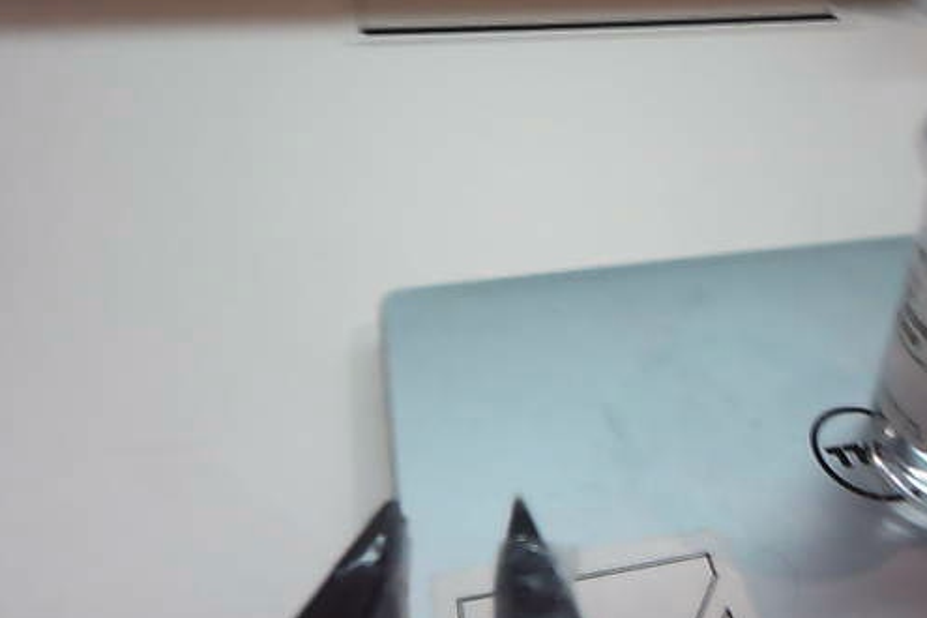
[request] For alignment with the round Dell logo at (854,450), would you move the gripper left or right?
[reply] Should be right.
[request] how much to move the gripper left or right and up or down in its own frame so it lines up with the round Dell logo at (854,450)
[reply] Aligning the claw with the round Dell logo at (854,450) in the gripper's frame takes 117 mm right and 141 mm down.
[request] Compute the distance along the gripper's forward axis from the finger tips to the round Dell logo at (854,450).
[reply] The round Dell logo at (854,450) is 151 mm ahead.
